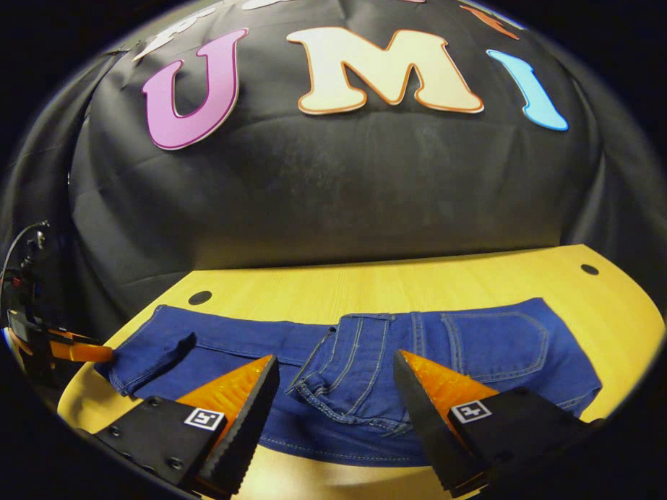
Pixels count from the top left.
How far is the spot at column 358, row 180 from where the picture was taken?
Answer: 38.7cm.
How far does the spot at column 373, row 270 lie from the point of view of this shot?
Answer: 45.1cm.
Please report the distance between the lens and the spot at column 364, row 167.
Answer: 37.4cm.
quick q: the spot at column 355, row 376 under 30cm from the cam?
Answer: Yes.
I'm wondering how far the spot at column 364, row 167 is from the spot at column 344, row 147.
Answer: 5.4cm.
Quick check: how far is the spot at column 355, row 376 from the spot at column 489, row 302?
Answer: 25.6cm.
